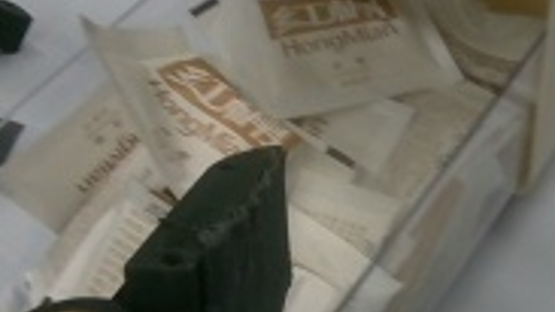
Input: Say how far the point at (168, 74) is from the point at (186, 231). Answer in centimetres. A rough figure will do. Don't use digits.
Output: twelve centimetres
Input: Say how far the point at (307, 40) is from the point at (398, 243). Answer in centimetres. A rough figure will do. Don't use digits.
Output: seven centimetres
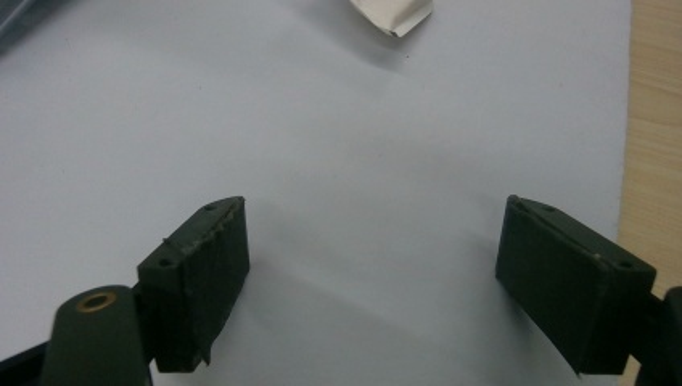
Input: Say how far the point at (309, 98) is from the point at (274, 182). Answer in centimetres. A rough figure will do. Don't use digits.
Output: four centimetres
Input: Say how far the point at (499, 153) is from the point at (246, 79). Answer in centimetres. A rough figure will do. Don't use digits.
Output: ten centimetres
